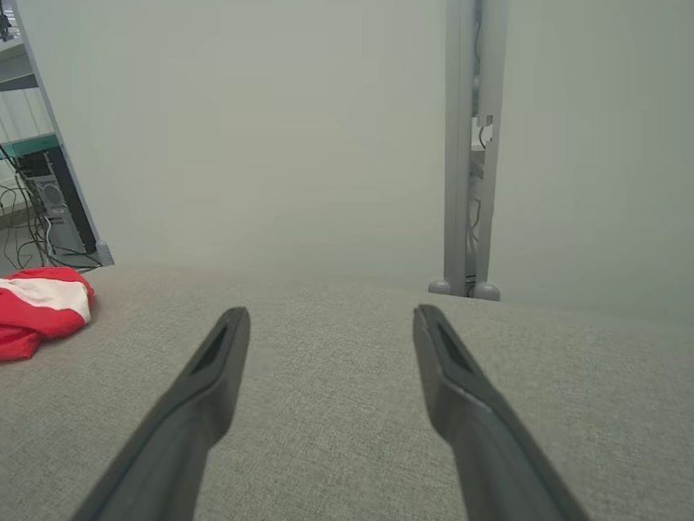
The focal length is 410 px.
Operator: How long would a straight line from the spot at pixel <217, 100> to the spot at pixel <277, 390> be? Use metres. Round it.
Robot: 0.63
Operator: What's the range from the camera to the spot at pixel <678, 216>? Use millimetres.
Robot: 527
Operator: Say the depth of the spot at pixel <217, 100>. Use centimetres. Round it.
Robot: 74
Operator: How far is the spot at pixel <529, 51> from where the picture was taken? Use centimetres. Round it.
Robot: 52
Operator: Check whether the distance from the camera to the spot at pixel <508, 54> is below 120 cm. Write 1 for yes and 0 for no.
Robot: 1
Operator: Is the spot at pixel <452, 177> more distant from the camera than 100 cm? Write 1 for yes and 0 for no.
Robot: 0
